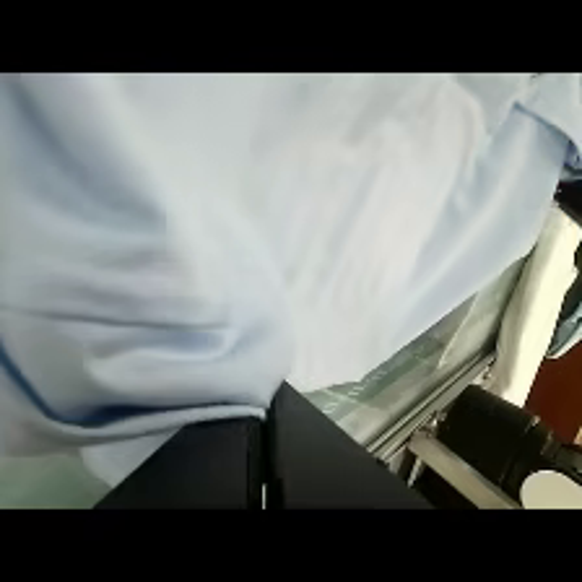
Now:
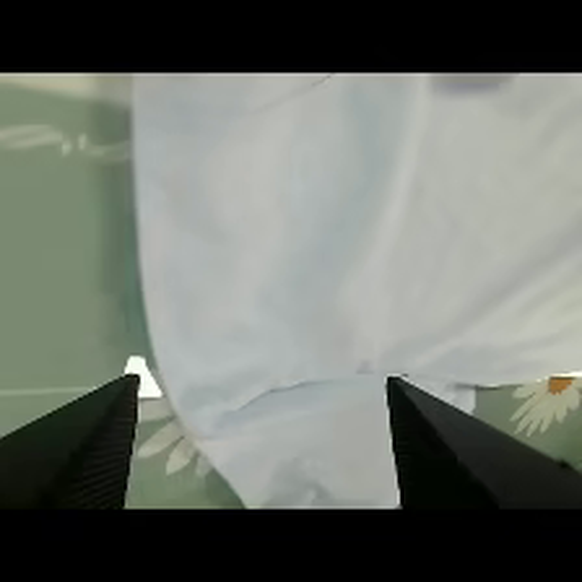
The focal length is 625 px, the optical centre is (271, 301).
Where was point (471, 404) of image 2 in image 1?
[322, 288]
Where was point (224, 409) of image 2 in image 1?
out of view
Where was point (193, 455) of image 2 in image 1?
out of view
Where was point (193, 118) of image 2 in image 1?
out of view
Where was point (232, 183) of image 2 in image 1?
out of view
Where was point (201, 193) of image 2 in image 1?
out of view
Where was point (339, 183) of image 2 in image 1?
out of view
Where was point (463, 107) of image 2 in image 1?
out of view
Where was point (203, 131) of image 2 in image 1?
out of view
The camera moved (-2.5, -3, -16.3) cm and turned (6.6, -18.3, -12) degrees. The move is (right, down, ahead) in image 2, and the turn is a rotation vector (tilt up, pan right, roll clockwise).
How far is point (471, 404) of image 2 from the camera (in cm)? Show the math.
In image 1: (322, 288)
Lens distortion: small
Without the rotation = (322, 288) rotated by (-6.6, 18.3, 12) degrees = (529, 396)
Parallax in x = 529 - 471 = 58 px
Pixels from centre = 529 - 271 = 258 px
Depth = (focal length * move right - pixels from centre * move ahead) / parallax = (625 * (-2.5) - 258 * (-16.3)) / 58 = (-1562.5 - (-4205.4)) / 58 = 2642.9 / 58 = 45.6 cm
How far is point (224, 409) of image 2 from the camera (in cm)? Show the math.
In image 1: out of view, so can't triangulate
Depth: about 33.6 cm
